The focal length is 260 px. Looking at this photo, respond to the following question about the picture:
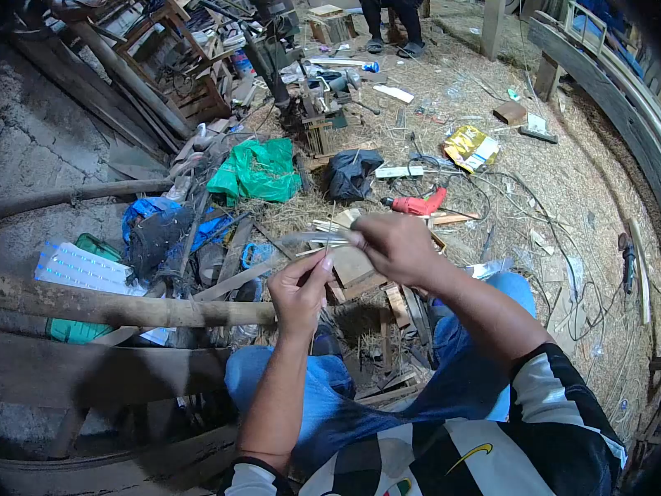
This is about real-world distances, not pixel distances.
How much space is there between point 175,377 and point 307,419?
22.90 inches

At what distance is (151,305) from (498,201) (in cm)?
126.9

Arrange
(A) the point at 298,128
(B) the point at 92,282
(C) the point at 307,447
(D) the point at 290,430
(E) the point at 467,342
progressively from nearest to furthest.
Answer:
(D) the point at 290,430, (C) the point at 307,447, (E) the point at 467,342, (B) the point at 92,282, (A) the point at 298,128

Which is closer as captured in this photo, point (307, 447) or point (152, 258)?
point (307, 447)

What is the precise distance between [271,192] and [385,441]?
2.848 feet

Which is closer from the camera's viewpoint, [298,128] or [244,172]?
[244,172]

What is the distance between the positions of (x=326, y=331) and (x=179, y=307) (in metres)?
0.496

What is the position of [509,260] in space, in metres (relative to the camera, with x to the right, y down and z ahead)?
(0.694, 0.042, 0.809)

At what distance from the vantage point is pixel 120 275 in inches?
29.33

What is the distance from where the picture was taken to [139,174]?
1.082 metres

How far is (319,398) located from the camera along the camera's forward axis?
42.7 centimetres

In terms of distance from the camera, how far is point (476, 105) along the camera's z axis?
1.081 m

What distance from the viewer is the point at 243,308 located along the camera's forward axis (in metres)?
0.769

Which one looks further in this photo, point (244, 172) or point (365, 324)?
point (244, 172)

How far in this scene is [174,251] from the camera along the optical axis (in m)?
0.800

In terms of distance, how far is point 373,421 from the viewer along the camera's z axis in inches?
17.69

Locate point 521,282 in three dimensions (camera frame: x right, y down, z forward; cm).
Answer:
(35.1, 5.9, 36.7)

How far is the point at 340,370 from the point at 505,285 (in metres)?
0.543

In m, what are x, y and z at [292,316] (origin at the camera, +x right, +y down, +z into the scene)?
(-0.046, 0.084, 0.304)

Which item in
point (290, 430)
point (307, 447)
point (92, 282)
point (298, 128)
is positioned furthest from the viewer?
point (298, 128)

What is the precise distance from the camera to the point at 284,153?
1.011m

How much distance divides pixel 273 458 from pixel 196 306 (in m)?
0.482

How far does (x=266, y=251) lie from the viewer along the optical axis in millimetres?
962
